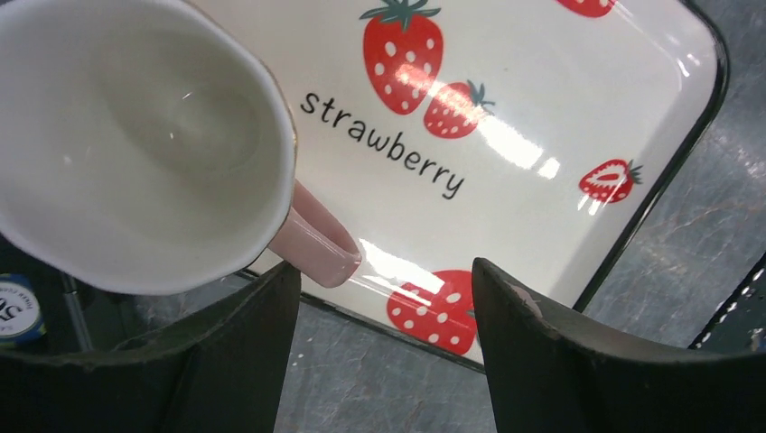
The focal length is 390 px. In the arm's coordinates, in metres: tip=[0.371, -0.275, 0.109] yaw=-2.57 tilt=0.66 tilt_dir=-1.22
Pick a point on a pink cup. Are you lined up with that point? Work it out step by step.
Pink cup: pixel (135, 135)
Where the gripper would land if lowered vertically: (360, 212)
Error right in the picture: about -0.092 m
Error up in the picture: about 0.049 m
Picture right, in the arm's axes = (cos(yaw), sin(yaw)) = (cos(-2.57), sin(-2.57)) = (-0.841, -0.541)
Picture up, in the arm's axes = (-sin(yaw), cos(yaw)) = (0.541, -0.841)
Move = error right * picture right + error up * picture up = -0.092 * (-0.841, -0.541) + 0.049 * (0.541, -0.841) = (0.104, 0.009) m
Target = tip + move = (0.371, -0.275) + (0.104, 0.009) = (0.475, -0.266) m
Length of the move = sqrt(0.104^2 + 0.009^2) = 0.104 m
Lined up (within 0.02 m)? 0.104 >= 0.02, so no
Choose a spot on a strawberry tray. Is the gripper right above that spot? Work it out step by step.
Strawberry tray: pixel (542, 108)
Where the gripper would land if lowered vertically: (360, 212)
Error right in the picture: about 0.115 m
Error up in the picture: about 0.060 m
Picture right, in the arm's axes = (cos(yaw), sin(yaw)) = (cos(-2.57), sin(-2.57)) = (-0.841, -0.541)
Picture up, in the arm's axes = (-sin(yaw), cos(yaw)) = (0.541, -0.841)
Move = error right * picture right + error up * picture up = 0.115 * (-0.841, -0.541) + 0.060 * (0.541, -0.841) = (-0.064, -0.113) m
Target = tip + move = (0.371, -0.275) + (-0.064, -0.113) = (0.307, -0.388) m
Length of the move = sqrt((-0.064)^2 + (-0.113)^2) = 0.130 m
Lined up (within 0.02 m)? 0.130 >= 0.02, so no
